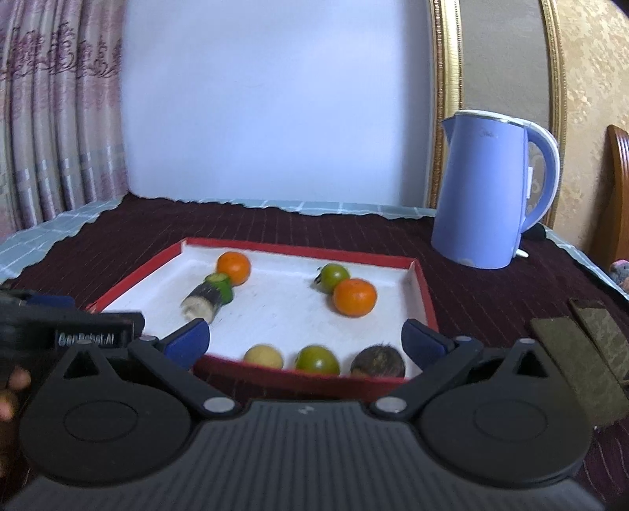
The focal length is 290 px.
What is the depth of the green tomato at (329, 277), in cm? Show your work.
True size ≈ 3.3 cm
Edges: (320, 286), (342, 266)
Size in the image = √((342 - 320)² + (286 - 266)²) = 30 px
Distance = focal length × true size / size in the image = 290 × 3.3 / 30 = 31.9 cm
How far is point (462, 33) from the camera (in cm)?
53.2
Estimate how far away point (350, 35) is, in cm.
70.0
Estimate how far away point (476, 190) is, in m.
0.369
